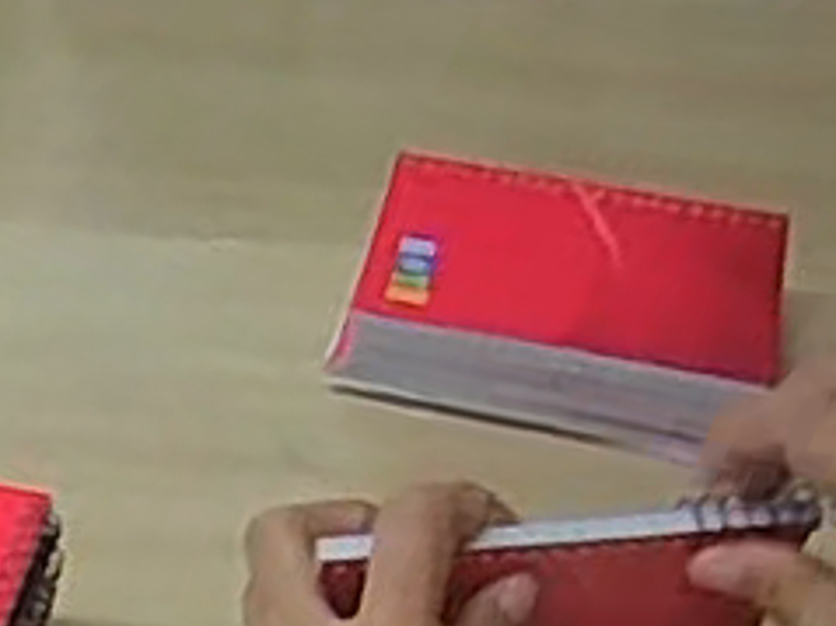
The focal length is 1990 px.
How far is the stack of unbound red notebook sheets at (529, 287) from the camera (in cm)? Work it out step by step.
Edges: (359, 262), (784, 346)
Actual size ≈ 14.4 cm
Apparent size = √((784 - 359)² + (346 - 262)²) = 433 px
Distance = focal length × actual size / apparent size = 1990 × 14.4 / 433 = 66.2 cm
